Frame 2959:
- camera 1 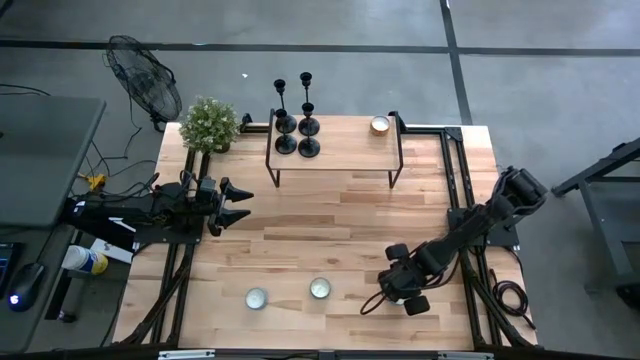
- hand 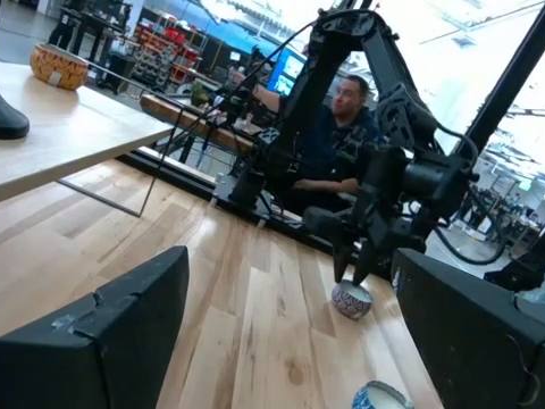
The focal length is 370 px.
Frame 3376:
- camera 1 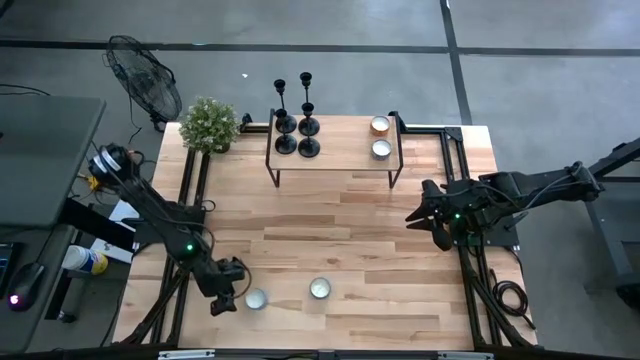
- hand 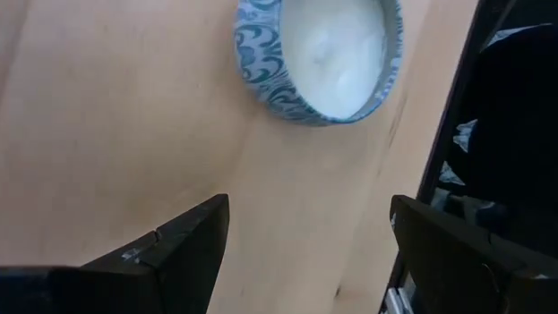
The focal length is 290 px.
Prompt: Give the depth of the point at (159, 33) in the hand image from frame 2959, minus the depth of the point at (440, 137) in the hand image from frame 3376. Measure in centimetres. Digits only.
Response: 338.2

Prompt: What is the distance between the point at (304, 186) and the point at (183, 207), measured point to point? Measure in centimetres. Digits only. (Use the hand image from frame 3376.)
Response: 6.5

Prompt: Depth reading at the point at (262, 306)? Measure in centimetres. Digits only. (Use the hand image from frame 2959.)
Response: 48.6

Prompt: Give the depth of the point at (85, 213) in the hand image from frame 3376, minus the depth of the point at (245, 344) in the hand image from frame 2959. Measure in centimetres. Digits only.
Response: -30.0

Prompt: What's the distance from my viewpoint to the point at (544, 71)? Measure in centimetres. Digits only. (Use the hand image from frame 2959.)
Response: 386.8

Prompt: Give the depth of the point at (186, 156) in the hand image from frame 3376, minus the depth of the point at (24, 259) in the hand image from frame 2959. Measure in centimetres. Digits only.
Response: -24.6

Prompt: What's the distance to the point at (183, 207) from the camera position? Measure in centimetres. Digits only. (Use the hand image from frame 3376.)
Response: 11.8

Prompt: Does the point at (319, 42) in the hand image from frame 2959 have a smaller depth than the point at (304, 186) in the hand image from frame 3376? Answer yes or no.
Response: no

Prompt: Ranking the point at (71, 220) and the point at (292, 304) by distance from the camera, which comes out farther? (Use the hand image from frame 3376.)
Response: point at (292, 304)

